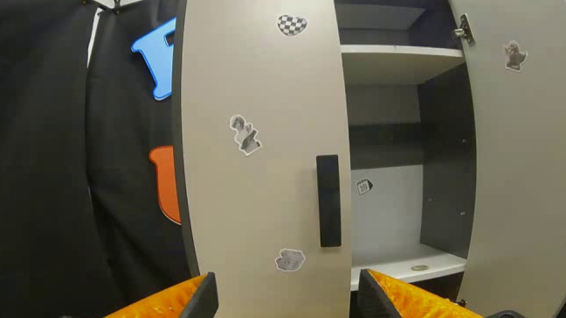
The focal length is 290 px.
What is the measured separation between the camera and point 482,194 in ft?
1.222

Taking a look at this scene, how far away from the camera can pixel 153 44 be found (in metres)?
0.874

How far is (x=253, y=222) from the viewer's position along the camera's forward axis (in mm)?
417

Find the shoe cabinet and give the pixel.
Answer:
(260, 169)

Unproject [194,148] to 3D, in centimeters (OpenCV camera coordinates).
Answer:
(-13.6, -1.9, 41.4)

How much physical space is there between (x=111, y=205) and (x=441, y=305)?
106.2 centimetres

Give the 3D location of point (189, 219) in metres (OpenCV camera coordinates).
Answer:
(-0.150, 0.110, 0.422)

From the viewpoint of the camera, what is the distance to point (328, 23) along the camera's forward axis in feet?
1.299

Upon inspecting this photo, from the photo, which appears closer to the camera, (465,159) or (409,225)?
(465,159)

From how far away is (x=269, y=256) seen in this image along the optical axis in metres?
0.420

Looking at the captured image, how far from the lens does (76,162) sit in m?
0.771

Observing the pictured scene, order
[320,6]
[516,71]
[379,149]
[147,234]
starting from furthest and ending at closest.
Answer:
[147,234], [379,149], [320,6], [516,71]

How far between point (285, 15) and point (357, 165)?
0.446 meters

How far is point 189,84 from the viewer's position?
40.9 cm

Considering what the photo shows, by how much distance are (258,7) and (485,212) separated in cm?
53.7

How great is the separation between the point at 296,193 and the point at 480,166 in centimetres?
31.1

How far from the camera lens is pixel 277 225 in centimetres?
41.6

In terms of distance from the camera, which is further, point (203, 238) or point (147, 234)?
point (147, 234)
